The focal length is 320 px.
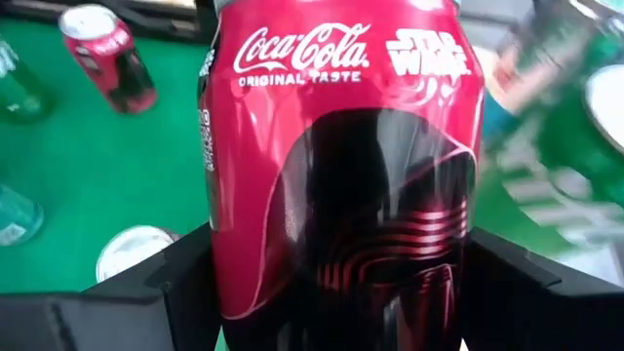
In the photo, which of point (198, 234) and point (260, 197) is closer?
point (260, 197)

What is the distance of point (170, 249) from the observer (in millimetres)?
76

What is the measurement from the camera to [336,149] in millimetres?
57

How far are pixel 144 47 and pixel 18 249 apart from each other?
345 millimetres

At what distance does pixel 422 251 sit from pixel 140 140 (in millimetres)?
446

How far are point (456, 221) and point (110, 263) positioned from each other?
24.4cm

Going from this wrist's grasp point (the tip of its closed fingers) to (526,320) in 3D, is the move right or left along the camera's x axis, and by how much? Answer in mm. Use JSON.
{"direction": "right", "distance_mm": 34}

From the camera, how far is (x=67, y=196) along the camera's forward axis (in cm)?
37.8

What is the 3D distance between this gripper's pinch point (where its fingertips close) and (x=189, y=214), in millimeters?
310

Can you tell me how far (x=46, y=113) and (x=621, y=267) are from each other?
75.4cm

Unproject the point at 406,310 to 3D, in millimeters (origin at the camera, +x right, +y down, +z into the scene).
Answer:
(19, 27, 62)

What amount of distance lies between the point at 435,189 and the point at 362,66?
0.027m

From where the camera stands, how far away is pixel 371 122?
0.056 metres

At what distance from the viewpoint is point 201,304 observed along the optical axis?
76 mm

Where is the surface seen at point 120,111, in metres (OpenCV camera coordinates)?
(-0.252, -0.080, 0.417)

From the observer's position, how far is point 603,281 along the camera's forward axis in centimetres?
6.3

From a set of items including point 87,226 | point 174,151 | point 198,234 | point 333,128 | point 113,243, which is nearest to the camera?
point 333,128

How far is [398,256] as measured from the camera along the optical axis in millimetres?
60

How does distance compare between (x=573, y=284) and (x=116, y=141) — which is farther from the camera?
(x=116, y=141)

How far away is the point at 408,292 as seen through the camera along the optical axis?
0.062 metres

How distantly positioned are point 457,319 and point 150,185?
1.302 feet

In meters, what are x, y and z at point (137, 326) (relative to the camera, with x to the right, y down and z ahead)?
(-0.029, 0.026, 0.052)

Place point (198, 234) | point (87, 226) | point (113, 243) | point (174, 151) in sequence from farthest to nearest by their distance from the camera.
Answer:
point (174, 151), point (87, 226), point (113, 243), point (198, 234)

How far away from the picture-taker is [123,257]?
229mm

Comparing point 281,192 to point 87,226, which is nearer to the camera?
point 281,192

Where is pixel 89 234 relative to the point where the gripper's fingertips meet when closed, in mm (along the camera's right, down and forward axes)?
(-261, 53, 247)

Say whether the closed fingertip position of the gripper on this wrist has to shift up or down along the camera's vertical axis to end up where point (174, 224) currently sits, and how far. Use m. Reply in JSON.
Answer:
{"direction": "down", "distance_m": 0.043}
